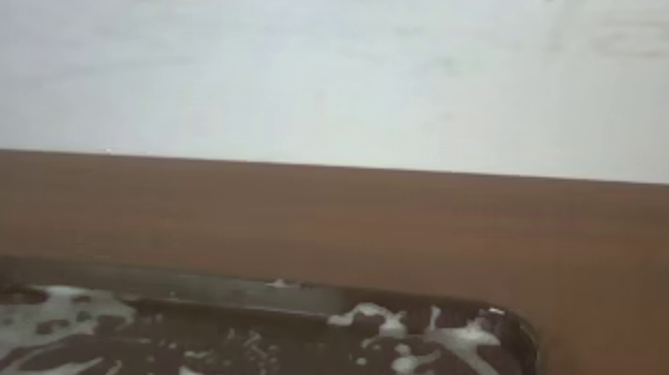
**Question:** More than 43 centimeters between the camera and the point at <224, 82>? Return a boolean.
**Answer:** True

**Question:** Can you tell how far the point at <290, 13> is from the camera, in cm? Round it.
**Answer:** 61

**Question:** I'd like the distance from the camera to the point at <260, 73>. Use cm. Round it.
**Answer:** 64

